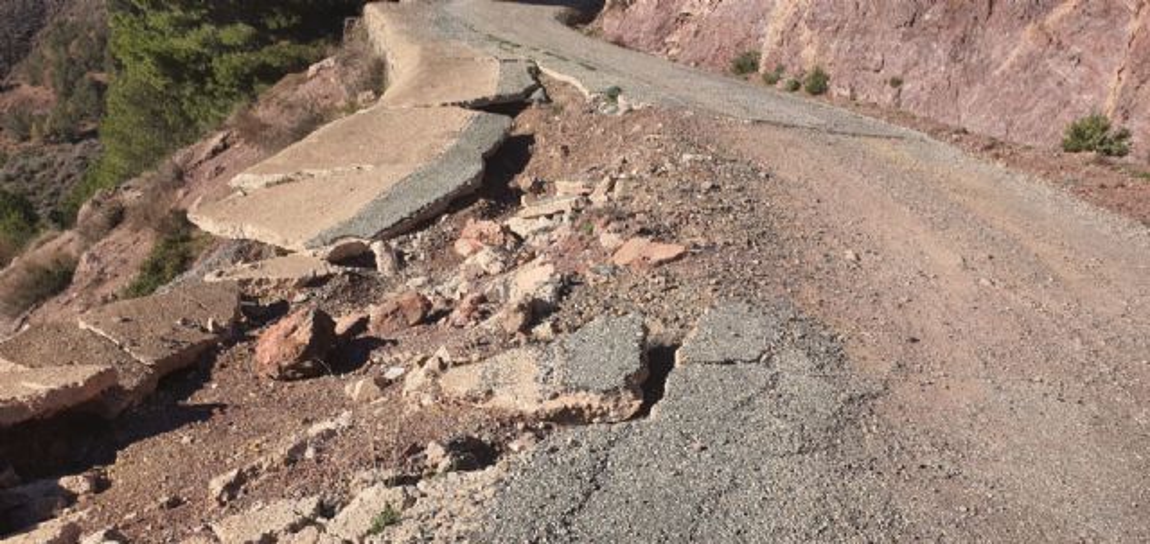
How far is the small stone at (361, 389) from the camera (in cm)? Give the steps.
Edge pixels: (345, 396), (383, 385)
Physical size ≈ 28.8 cm
Size in pixels = √((383 − 345)² + (396 − 385)²) = 40 px
Focal length ≈ 920 px
Depth = focal length × physical size / size in pixels = 920 × 28.8 / 40 = 662.4 cm
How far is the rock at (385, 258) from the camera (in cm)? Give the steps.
Edge pixels: (379, 240), (390, 276)
Physical size ≈ 37.4 cm
Size in pixels = √((390 − 379)² + (276 − 240)²) = 38 px
Depth = focal length × physical size / size in pixels = 920 × 37.4 / 38 = 905.5 cm
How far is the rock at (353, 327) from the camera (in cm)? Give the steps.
Edge pixels: (335, 332), (369, 317)
Physical size ≈ 32.3 cm
Size in pixels = √((369 − 335)² + (332 − 317)²) = 37 px
Depth = focal length × physical size / size in pixels = 920 × 32.3 / 37 = 803.1 cm
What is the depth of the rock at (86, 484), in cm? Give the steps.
Edge pixels: (61, 487), (107, 480)
Physical size ≈ 32.0 cm
Size in pixels = √((107 − 61)² + (487 − 480)²) = 47 px
Depth = focal length × physical size / size in pixels = 920 × 32.0 / 47 = 626.4 cm
